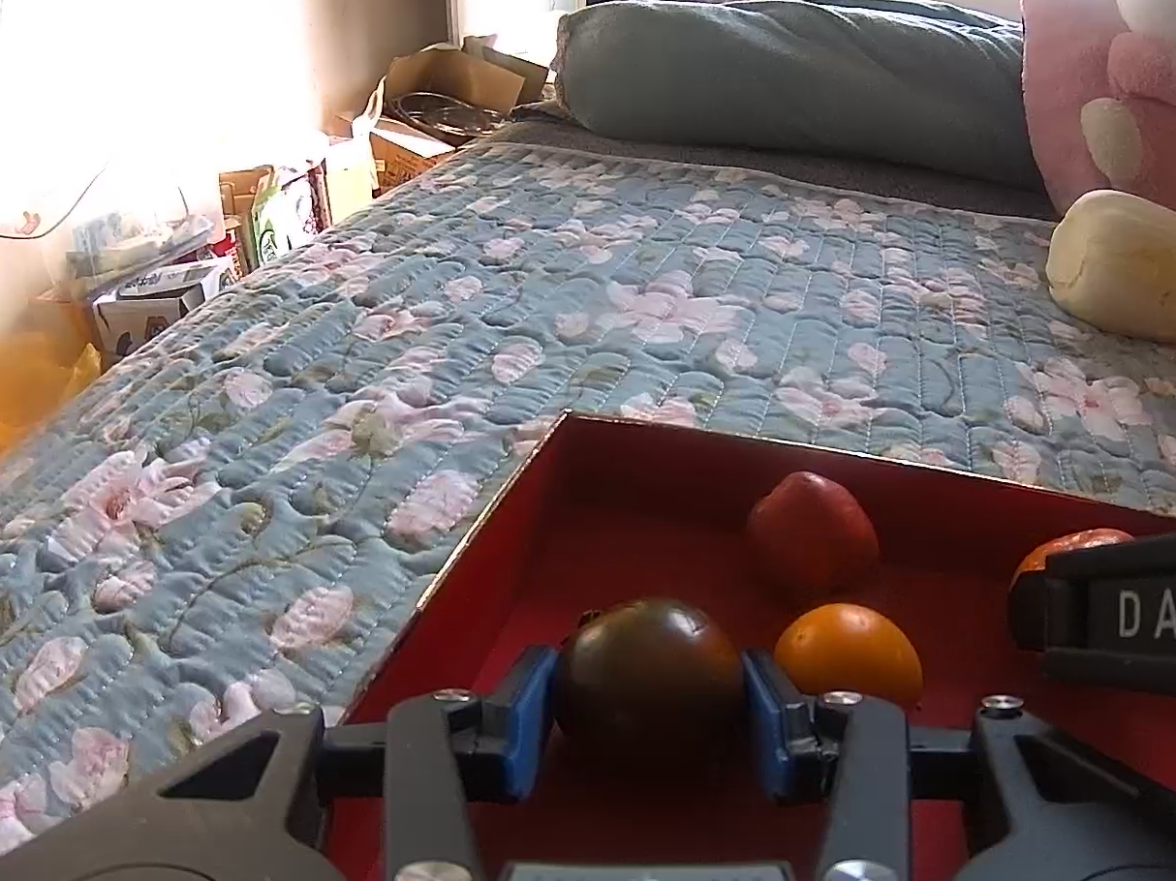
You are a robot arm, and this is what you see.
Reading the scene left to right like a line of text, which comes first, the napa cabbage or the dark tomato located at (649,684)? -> The dark tomato.
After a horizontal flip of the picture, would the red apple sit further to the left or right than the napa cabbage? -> Right.
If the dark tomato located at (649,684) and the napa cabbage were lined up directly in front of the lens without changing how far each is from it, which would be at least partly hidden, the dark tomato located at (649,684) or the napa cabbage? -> The napa cabbage.
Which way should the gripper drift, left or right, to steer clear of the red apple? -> Left.
